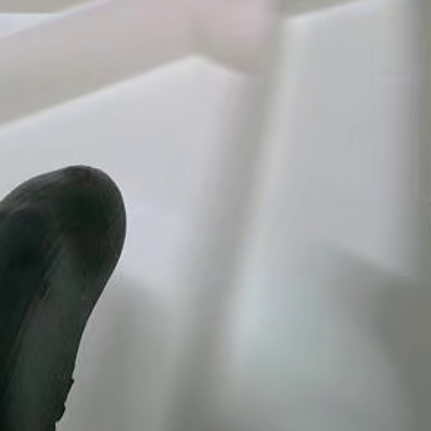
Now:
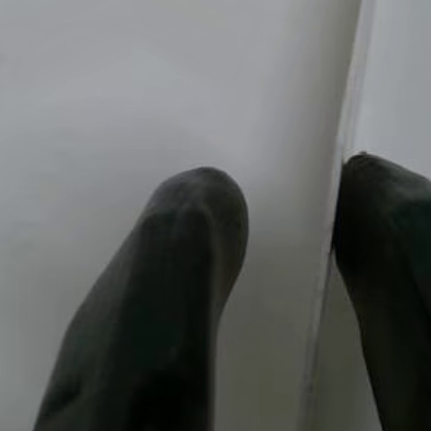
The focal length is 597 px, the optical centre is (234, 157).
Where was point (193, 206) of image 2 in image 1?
on the gripper
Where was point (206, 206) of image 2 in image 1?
on the gripper
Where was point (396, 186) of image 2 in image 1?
on the gripper
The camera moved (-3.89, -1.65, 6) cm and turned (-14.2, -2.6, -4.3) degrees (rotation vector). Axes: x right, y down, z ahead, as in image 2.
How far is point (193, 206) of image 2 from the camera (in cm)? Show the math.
Same point in image 1: it moves with the camera, so can't triangulate
Depth ≈ 7.7 cm
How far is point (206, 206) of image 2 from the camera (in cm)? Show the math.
Same point in image 1: it moves with the camera, so can't triangulate
Depth ≈ 7.8 cm
